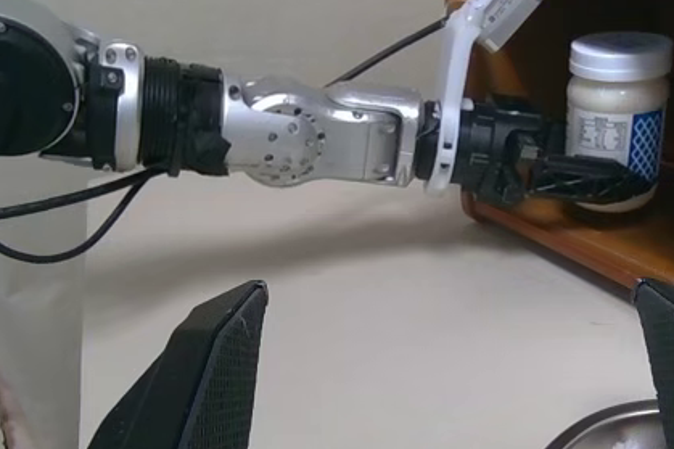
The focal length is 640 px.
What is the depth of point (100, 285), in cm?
43.5
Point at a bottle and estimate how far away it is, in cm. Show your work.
Location: (618, 95)
Opposite edges: (568, 118), (662, 124)
Span in the image = √((662 - 568)² + (124 - 118)²) = 94 px
True span ≈ 5.3 cm
Distance = focal length × true span / span in the image = 640 × 5.3 / 94 = 36.1 cm
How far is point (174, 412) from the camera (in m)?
0.07
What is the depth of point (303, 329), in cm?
36.1
